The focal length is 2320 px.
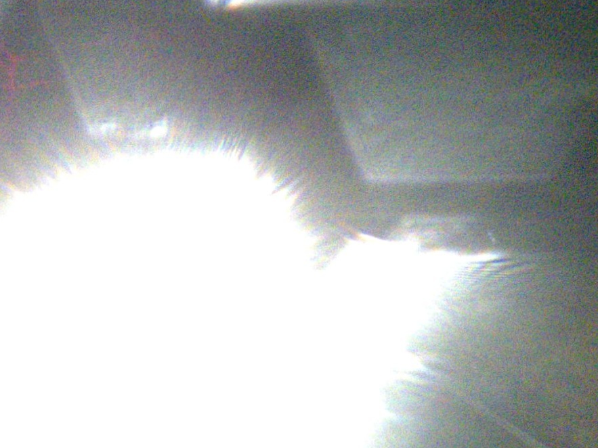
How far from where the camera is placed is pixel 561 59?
4900cm

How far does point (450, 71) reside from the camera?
69.1 m

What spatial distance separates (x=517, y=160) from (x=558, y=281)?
18.7m

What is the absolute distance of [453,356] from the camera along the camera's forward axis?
35.5 m

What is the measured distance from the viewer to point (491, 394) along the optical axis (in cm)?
2626

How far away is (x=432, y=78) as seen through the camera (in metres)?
68.8

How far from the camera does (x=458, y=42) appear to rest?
63.5 metres

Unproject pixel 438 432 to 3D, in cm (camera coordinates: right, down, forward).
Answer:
(124, 184, 2059)

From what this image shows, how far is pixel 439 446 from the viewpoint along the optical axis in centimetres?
1854

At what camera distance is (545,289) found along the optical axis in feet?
164

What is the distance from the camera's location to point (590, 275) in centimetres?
4493

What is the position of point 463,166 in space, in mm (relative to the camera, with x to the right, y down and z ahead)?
(5533, -1909, 77896)

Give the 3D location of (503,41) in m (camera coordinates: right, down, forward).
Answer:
(5.40, -4.78, 61.15)
